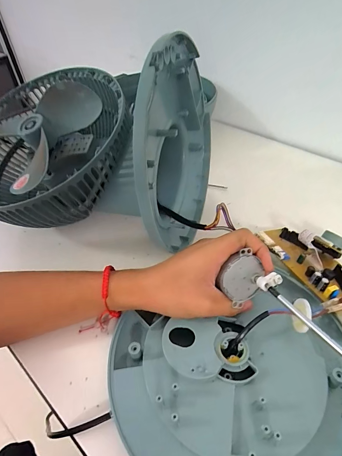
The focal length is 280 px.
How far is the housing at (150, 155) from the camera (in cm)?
38.1
